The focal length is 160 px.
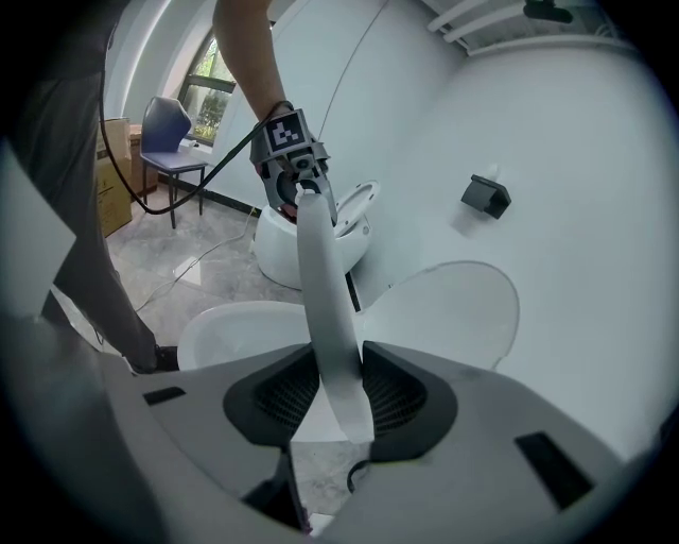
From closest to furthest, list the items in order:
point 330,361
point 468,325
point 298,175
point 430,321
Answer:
point 330,361, point 298,175, point 468,325, point 430,321

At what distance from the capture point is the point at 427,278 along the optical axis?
0.43 metres

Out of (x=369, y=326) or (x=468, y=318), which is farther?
(x=369, y=326)

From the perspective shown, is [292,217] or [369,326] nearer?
[292,217]

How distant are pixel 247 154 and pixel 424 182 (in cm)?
150.4

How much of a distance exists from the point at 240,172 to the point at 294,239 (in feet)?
3.64

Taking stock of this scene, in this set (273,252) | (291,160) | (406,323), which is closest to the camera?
(291,160)

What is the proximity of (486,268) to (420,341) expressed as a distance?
247 millimetres

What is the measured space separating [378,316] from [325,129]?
1.53 meters

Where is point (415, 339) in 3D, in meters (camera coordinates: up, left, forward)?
(-0.195, -0.194, 0.377)

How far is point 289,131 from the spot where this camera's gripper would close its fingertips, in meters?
0.23

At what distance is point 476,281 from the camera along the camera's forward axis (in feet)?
1.05

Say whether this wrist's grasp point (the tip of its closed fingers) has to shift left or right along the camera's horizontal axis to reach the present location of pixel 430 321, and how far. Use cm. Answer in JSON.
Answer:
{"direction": "right", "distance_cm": 23.8}

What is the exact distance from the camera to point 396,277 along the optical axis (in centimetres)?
92.8

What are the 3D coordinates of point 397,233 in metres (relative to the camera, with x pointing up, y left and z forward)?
(0.218, -0.382, 1.051)

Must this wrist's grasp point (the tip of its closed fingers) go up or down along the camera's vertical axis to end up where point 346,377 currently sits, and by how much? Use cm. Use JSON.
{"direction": "down", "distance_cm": 2.5}

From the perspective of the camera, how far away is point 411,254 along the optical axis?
2.906 ft

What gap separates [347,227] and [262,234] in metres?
0.48

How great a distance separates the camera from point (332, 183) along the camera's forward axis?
4.778 ft

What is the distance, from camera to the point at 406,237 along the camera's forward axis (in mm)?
961

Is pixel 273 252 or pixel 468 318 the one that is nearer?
pixel 468 318

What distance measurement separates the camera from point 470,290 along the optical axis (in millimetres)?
326

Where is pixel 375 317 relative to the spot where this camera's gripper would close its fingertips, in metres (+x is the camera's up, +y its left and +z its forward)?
(-0.117, -0.117, 0.395)

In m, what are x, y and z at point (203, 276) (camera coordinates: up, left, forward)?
(-0.067, 0.795, 0.750)

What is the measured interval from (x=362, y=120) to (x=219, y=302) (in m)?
1.76

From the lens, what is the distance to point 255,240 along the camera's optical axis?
92.0 centimetres

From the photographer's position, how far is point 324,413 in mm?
310
